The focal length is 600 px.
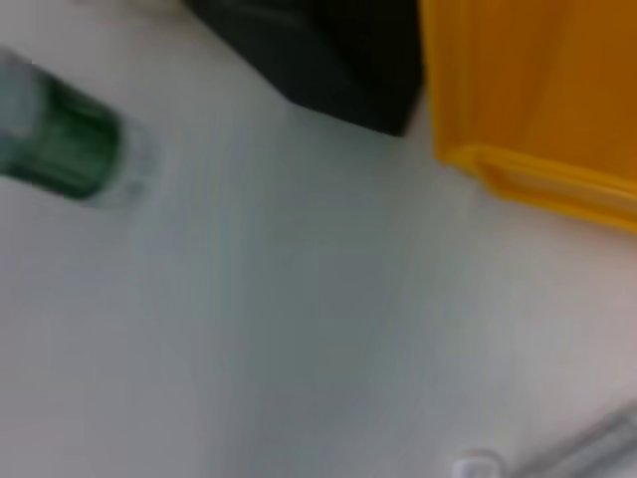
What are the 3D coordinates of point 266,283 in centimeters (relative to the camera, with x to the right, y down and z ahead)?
(-2.9, 2.1, 29.8)

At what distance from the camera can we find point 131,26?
1.189ft

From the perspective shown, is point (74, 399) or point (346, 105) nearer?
point (346, 105)

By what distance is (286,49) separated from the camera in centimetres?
23.0

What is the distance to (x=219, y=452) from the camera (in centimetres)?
29.1

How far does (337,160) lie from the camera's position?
295 millimetres

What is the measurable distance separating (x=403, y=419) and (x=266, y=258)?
10.2 cm

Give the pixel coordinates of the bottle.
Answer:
(60, 138)

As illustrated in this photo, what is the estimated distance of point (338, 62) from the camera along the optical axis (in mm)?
222

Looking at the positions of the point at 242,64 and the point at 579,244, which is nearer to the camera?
the point at 579,244

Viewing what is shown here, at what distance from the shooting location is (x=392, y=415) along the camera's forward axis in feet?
0.859

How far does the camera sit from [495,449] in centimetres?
24.3

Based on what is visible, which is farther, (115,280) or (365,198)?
(115,280)

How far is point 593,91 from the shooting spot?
0.251 m

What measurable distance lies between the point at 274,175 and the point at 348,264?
6.3 cm

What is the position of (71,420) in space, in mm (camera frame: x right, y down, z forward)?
(-137, 97, 329)

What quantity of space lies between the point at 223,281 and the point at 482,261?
0.425 ft

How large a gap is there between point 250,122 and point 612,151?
174 millimetres
